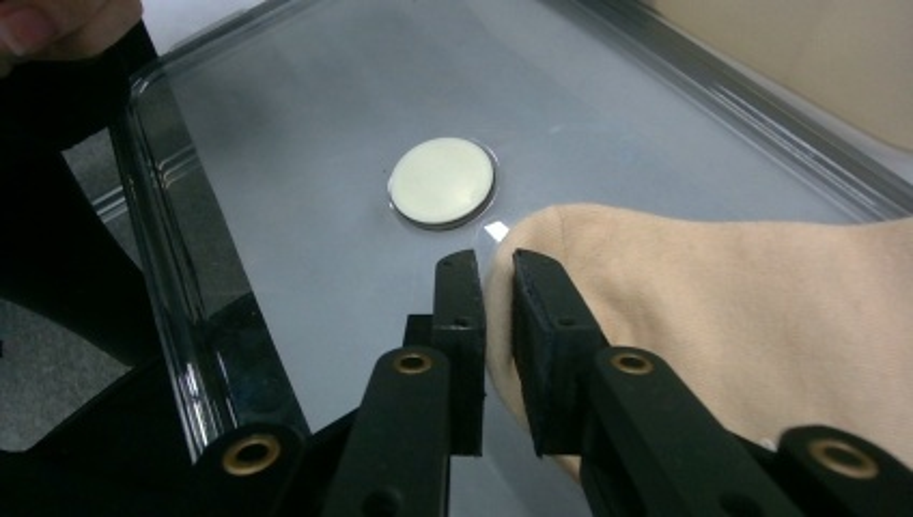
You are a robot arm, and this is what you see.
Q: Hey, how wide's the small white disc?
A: 0.035 m
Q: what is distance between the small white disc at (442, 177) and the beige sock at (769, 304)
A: 0.098 m
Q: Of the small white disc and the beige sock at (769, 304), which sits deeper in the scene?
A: the small white disc
